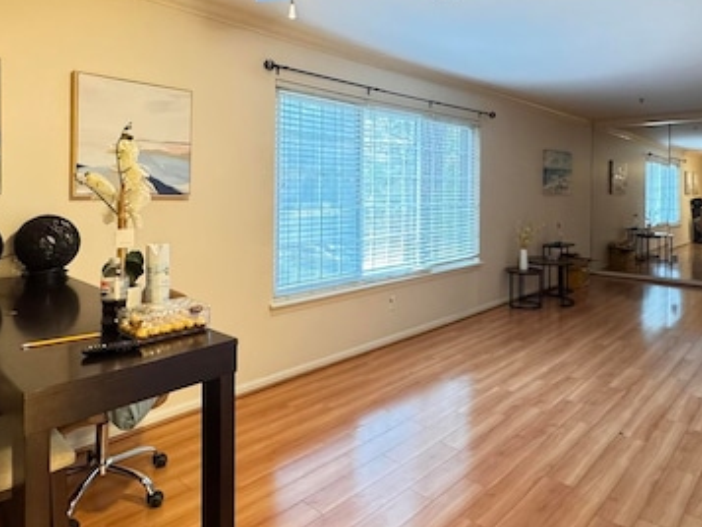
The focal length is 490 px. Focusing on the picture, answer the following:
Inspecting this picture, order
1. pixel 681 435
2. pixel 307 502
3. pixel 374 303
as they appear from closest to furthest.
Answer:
pixel 307 502, pixel 681 435, pixel 374 303

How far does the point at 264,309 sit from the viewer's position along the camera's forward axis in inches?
132

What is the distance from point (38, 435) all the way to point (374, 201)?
10.3 feet

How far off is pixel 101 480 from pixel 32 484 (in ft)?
4.92

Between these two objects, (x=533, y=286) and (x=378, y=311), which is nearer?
(x=378, y=311)

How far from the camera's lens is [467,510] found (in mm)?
2189

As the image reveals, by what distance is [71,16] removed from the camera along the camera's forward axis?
7.57ft

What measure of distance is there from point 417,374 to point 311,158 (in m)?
1.73

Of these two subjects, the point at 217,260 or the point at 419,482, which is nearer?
the point at 419,482

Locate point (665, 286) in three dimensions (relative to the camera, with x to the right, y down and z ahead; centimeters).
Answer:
(441, 27, 680)

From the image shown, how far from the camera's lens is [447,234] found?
479 centimetres

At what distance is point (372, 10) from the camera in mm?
2767

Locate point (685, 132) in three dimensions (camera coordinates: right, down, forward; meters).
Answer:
(4.94, -1.95, 6.83)

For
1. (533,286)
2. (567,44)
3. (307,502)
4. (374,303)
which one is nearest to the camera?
(307,502)

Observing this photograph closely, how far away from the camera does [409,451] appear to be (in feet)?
8.67

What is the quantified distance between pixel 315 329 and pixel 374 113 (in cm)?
176

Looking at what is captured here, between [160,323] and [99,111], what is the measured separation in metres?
1.57

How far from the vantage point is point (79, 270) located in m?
2.58

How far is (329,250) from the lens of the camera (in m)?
3.72

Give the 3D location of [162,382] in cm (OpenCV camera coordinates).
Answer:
(-46, 28, 127)

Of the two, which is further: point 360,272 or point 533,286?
point 533,286

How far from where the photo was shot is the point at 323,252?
3685mm

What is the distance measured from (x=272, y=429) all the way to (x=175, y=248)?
3.73 feet
